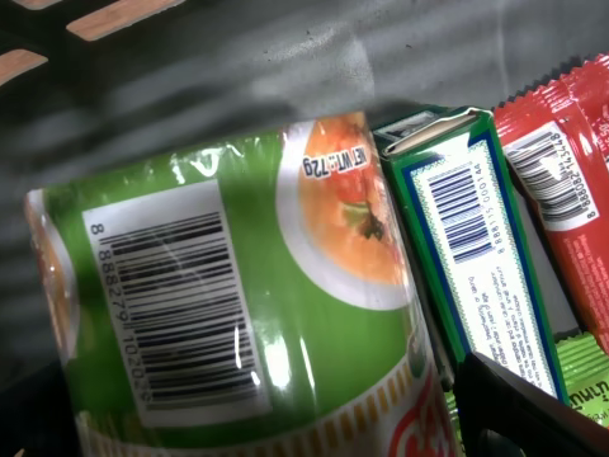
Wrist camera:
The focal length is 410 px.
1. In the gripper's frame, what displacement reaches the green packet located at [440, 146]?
0.038m right, 0.049m up, 0.019m forward
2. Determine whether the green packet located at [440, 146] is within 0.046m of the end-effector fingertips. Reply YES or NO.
NO
